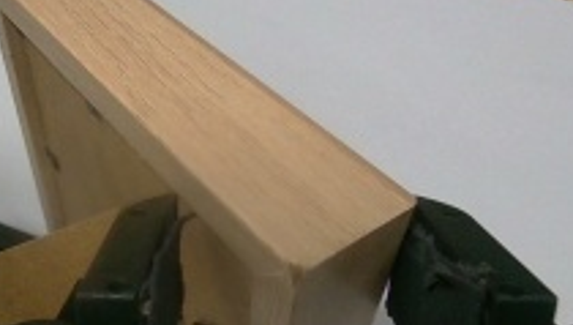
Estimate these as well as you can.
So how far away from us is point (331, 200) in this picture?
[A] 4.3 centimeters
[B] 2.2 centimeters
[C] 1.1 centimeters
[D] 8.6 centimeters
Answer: [D]
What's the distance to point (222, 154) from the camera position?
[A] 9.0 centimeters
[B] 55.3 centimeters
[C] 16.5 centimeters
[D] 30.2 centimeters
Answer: [A]
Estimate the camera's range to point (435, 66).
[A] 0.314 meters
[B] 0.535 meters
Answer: [A]
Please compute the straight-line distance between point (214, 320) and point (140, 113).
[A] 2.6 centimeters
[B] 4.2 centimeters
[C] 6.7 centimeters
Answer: [B]
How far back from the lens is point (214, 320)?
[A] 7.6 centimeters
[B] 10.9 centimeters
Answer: [B]
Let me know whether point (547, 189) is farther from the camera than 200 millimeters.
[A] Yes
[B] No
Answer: [A]
